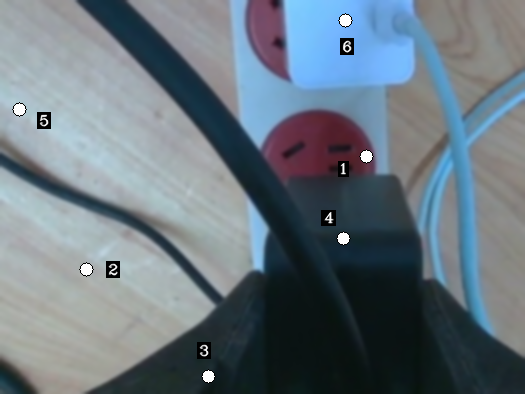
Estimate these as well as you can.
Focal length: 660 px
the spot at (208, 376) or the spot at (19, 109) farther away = spot at (19, 109)
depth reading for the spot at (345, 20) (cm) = 16.4
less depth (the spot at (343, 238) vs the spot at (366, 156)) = spot at (343, 238)
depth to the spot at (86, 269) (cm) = 24.8
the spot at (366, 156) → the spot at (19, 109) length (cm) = 11.8
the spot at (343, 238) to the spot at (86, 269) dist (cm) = 14.7
